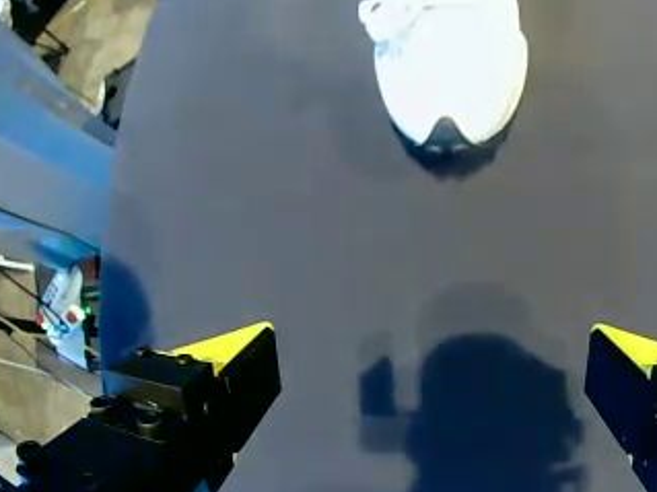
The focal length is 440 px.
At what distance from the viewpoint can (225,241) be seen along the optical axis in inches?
12.88

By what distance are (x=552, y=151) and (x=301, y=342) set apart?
21.5 cm

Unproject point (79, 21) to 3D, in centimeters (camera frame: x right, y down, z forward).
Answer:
(-143.1, -108.3, 183.7)

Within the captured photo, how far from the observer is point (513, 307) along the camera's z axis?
25.1 centimetres

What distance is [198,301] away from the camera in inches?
12.86

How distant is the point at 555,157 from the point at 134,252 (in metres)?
0.344

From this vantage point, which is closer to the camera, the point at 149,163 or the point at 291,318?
the point at 291,318

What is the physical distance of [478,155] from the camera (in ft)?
0.898

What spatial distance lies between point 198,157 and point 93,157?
44.9 cm

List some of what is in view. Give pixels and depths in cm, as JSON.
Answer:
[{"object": "sneaker", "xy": [452, 9], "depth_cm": 21.8}]

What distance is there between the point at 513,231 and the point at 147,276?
290 mm

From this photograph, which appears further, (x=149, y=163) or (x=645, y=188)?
(x=149, y=163)

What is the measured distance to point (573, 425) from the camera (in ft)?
0.741

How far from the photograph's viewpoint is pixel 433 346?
265 millimetres

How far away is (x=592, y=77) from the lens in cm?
25.3

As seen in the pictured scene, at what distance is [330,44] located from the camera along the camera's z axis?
329 millimetres

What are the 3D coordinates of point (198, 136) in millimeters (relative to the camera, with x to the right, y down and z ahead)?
(-115, -88, 355)

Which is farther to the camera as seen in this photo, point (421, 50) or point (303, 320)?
point (303, 320)
